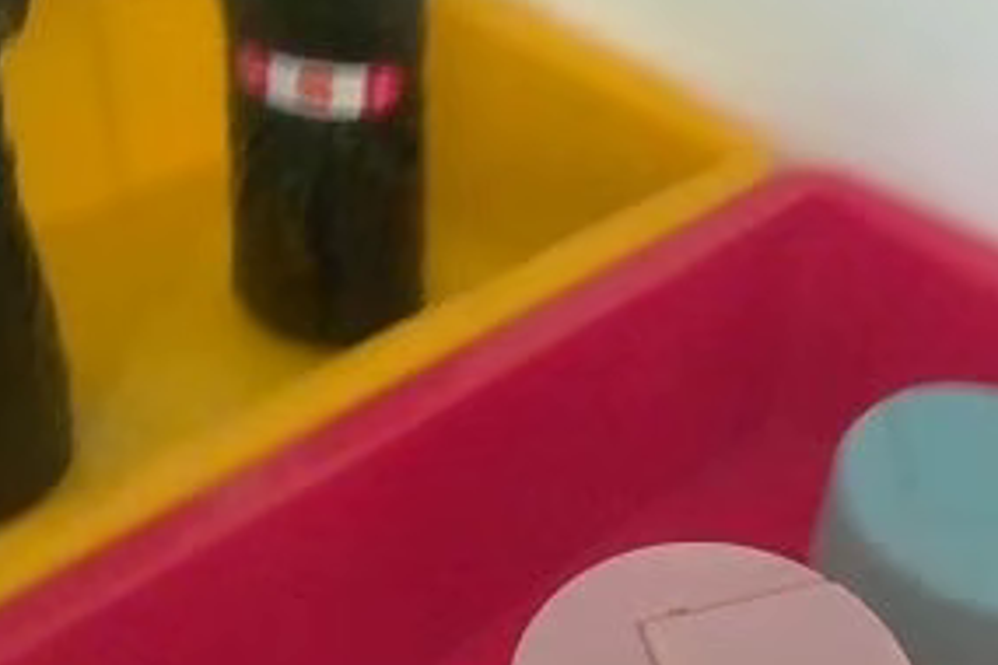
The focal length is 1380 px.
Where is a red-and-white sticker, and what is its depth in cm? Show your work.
Pixel: (316, 89)
Edge pixels: (239, 77), (399, 98)
Apparent size = sqrt((399 - 239)^2 + (98 - 77)^2) = 161 px
True size: about 3.4 cm
Depth = focal length * true size / apparent size = 1380 * 3.4 / 161 = 29.1 cm
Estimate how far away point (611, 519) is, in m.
0.300
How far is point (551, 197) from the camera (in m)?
0.347
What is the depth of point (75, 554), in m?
0.201
